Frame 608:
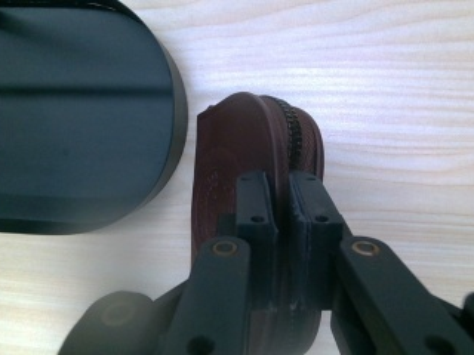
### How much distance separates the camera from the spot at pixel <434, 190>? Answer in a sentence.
The spot at pixel <434, 190> sits about 20.6 centimeters away.

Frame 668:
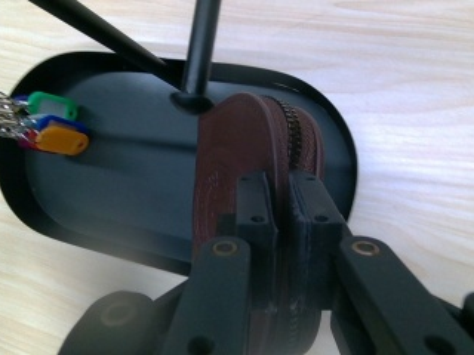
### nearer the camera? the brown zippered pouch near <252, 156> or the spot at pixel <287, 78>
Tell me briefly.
The brown zippered pouch near <252, 156>.

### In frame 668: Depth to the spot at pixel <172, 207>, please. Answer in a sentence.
That's 26.3 centimeters.

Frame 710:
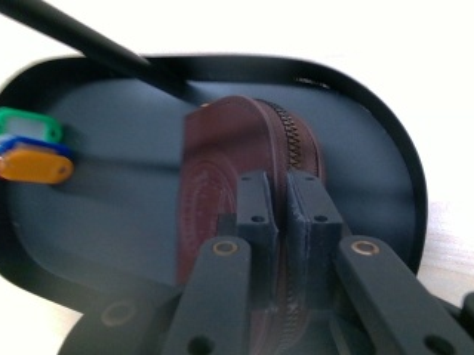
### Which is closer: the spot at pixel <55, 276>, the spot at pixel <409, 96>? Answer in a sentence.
Pretty sure it's the spot at pixel <409, 96>.

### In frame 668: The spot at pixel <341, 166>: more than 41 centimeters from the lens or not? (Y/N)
N

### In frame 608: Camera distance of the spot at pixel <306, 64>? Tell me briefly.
Estimated at 20.7 centimeters.

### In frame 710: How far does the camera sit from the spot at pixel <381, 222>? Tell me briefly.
Depth: 15.8 centimeters.

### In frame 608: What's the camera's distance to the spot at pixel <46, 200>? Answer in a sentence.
That's 23.0 centimeters.

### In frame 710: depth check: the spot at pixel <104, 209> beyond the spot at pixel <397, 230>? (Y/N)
Y

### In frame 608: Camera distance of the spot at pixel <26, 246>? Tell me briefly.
Close to 23.5 centimeters.

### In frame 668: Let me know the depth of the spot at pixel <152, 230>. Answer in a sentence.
The spot at pixel <152, 230> sits about 26.7 centimeters away.

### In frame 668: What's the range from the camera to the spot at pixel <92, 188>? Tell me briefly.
Approximately 28.4 centimeters.

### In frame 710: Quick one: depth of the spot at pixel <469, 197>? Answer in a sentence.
It's roughly 14.7 centimeters from the lens.

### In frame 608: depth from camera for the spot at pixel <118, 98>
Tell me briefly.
Around 21.8 centimeters.

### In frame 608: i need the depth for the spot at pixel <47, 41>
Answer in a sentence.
It's roughly 21.9 centimeters from the lens.

